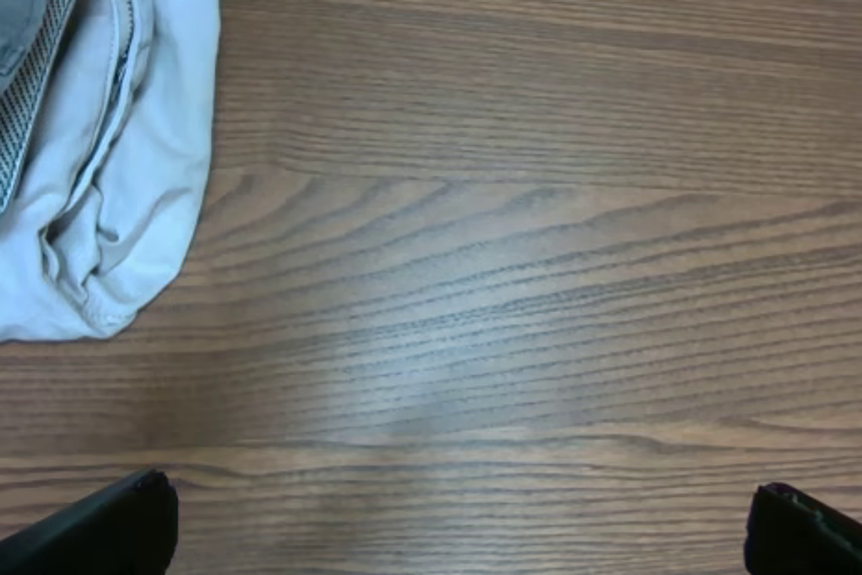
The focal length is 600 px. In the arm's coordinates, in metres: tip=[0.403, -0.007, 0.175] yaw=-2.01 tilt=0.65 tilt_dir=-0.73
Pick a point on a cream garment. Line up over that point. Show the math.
Cream garment: at (52, 275)
Going straight down, the gripper lands at: (375, 430)
Gap right in the image ≈ -0.123 m
Gap up in the image ≈ 0.058 m
Image right, in the arm's axes = (cos(yaw), sin(yaw)) = (cos(-2.01), sin(-2.01)) = (-0.425, -0.905)
Image up, in the arm's axes = (-sin(yaw), cos(yaw)) = (0.905, -0.425)
Move = gap right * image right + gap up * image up = -0.123 * (-0.425, -0.905) + 0.058 * (0.905, -0.425) = (0.105, 0.087) m
Target = tip + move = (0.403, -0.007) + (0.105, 0.087) = (0.508, 0.080) m
Length of the move = sqrt(0.105^2 + 0.087^2) = 0.136 m
Lined up to begin with (within 0.02 m)? 0.136 >= 0.02, so no
